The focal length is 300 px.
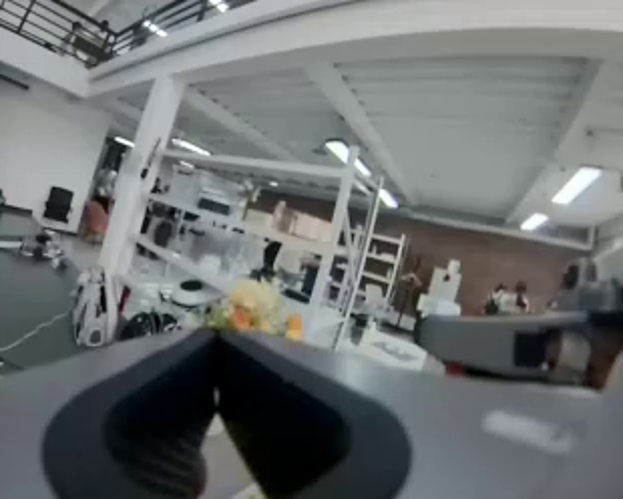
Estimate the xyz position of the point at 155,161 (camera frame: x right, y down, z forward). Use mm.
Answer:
(-1429, -800, 2483)

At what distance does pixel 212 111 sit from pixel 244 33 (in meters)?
1.641

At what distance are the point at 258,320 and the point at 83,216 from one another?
212.54 inches

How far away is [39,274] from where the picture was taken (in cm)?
215.6

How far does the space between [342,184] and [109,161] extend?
4.736 metres

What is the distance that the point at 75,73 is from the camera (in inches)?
113.38

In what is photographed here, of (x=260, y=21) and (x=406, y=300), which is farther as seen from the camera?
(x=406, y=300)

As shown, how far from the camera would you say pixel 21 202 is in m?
3.242

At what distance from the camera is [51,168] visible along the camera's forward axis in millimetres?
3511

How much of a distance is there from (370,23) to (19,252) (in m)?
3.873

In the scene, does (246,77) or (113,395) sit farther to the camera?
(246,77)

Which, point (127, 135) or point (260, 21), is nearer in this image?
point (260, 21)

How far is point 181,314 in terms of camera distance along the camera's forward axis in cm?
201.8

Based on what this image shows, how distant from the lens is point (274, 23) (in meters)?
1.840

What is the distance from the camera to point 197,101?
315.2cm

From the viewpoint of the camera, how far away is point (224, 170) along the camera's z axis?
92.43 inches

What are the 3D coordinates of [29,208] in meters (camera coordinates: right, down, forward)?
(-4.360, -0.461, 3.386)
